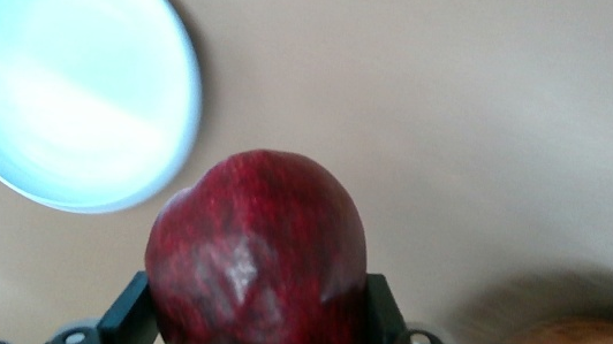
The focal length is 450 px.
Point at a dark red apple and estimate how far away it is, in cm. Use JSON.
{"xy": [257, 251], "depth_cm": 11.8}
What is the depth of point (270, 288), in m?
0.116
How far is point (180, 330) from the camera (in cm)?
12.4
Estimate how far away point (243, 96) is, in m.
0.338
